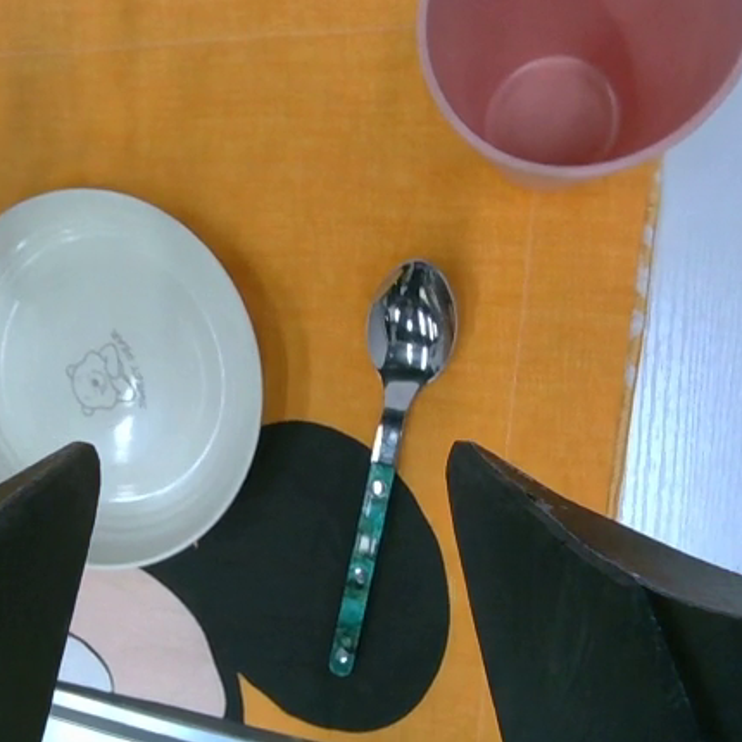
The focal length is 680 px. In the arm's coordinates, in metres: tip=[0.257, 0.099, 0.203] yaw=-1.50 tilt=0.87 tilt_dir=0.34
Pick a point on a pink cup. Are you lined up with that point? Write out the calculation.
Pink cup: at (594, 49)
Where the gripper would land, going straight down: (387, 389)
Gap right in the image ~ 0.084 m
Gap up in the image ~ 0.144 m
Image right, in the arm's axes = (cos(yaw), sin(yaw)) = (cos(-1.50), sin(-1.50)) = (0.071, -0.997)
Image up, in the arm's axes = (-sin(yaw), cos(yaw)) = (0.997, 0.071)
Move = gap right * image right + gap up * image up = 0.084 * (0.071, -0.997) + 0.144 * (0.997, 0.071) = (0.150, -0.074) m
Goal = tip + move = (0.257, 0.099) + (0.150, -0.074) = (0.407, 0.025) m
Length of the move = sqrt(0.150**2 + (-0.074)**2) = 0.167 m
Lined up (within 0.02 m)? 0.167 >= 0.02, so no
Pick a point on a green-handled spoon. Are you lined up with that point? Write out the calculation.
Green-handled spoon: at (390, 442)
Where the gripper would land, going straight down: (387, 389)
Gap right in the image ~ 0.000 m
Gap up in the image ~ -0.027 m
Image right, in the arm's axes = (cos(yaw), sin(yaw)) = (cos(-1.50), sin(-1.50)) = (0.071, -0.997)
Image up, in the arm's axes = (-sin(yaw), cos(yaw)) = (0.997, 0.071)
Move = gap right * image right + gap up * image up = 0.000 * (0.071, -0.997) + (-0.027) * (0.997, 0.071) = (-0.027, -0.002) m
Goal = tip + move = (0.257, 0.099) + (-0.027, -0.002) = (0.230, 0.097) m
Length of the move = sqrt((-0.027)**2 + (-0.002)**2) = 0.027 m
Lined up (within 0.02 m)? 0.027 >= 0.02, so no
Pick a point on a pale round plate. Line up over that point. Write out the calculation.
Pale round plate: at (95, 375)
Where the gripper would land, going straight down: (387, 389)
Gap right in the image ~ -0.164 m
Gap up in the image ~ 0.002 m
Image right, in the arm's axes = (cos(yaw), sin(yaw)) = (cos(-1.50), sin(-1.50)) = (0.071, -0.997)
Image up, in the arm's axes = (-sin(yaw), cos(yaw)) = (0.997, 0.071)
Move = gap right * image right + gap up * image up = -0.164 * (0.071, -0.997) + 0.002 * (0.997, 0.071) = (-0.010, 0.164) m
Goal = tip + move = (0.257, 0.099) + (-0.010, 0.164) = (0.247, 0.263) m
Length of the move = sqrt((-0.010)**2 + 0.164**2) = 0.164 m
Already lined up (within 0.02 m)? 0.164 >= 0.02, so no
